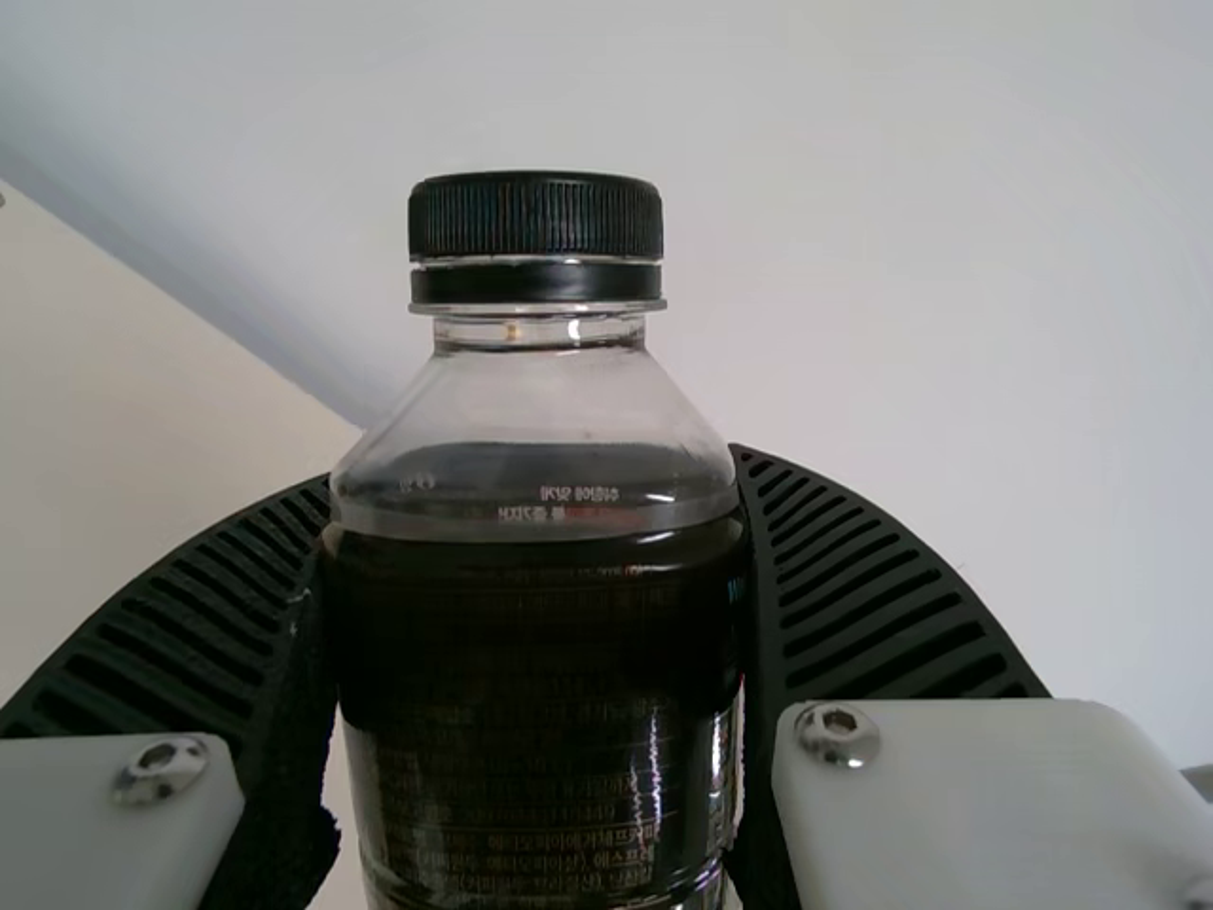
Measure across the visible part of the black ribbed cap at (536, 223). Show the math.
True size ≈ 1.1 cm
Edges: (536, 171), (536, 254)
Size in pixels = 254 - 171 = 83 px
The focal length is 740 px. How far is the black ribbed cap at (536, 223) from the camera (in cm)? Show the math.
Distance from the camera = focal length × true size / size in pixels = 740 × 1.1 / 83 = 9.8 cm
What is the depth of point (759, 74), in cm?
55.1
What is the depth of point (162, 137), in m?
0.531
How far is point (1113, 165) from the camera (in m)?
0.590
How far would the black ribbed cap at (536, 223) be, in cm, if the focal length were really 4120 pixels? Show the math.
Distance from the camera = focal length × true size / size in pixels = 4120 × 1.1 / 83 = 54.6 cm
